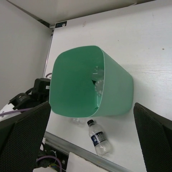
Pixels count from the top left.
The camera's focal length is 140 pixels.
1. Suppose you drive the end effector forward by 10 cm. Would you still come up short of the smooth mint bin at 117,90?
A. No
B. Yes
B
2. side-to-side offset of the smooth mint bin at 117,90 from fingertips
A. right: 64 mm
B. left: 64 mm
A
